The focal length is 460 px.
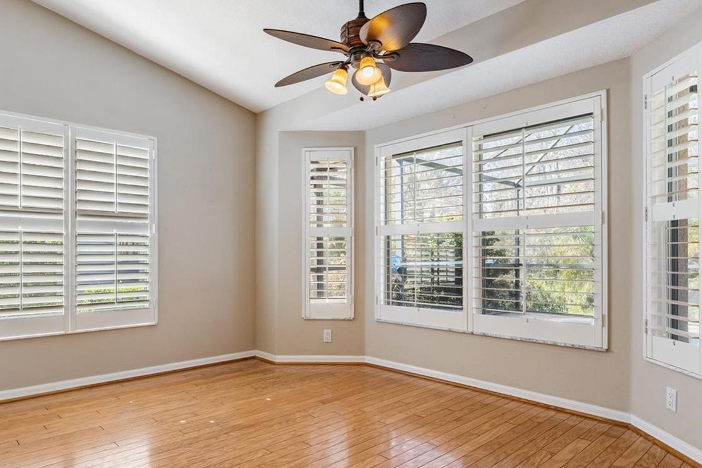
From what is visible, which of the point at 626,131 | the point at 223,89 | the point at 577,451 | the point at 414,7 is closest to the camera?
the point at 414,7

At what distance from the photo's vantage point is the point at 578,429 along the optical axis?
298cm

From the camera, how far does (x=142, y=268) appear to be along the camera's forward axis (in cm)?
421

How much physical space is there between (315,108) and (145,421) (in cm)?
308

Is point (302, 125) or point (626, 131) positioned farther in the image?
point (302, 125)

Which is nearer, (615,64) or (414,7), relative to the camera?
(414,7)

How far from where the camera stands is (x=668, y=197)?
111 inches

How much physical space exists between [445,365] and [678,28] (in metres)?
2.82

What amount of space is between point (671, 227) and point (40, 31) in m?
4.78

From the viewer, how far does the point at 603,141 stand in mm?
3305

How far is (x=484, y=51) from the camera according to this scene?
128 inches

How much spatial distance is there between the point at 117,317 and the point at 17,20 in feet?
8.23

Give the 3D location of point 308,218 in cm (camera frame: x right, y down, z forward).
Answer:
(-46, -15, 484)

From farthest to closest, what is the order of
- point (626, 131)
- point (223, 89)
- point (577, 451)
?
point (223, 89) > point (626, 131) > point (577, 451)

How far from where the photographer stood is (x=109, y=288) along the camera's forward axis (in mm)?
3978

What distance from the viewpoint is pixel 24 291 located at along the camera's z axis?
3.49 metres

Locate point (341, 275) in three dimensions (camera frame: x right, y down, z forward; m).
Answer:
(-0.10, 0.45, 4.79)

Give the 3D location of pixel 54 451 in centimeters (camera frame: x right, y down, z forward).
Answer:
(-173, 127, 251)

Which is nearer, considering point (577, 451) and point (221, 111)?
point (577, 451)

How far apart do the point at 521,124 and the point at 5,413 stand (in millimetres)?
4400

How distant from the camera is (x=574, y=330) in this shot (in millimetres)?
3328

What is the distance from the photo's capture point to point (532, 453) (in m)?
2.61

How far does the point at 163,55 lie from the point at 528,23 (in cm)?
310
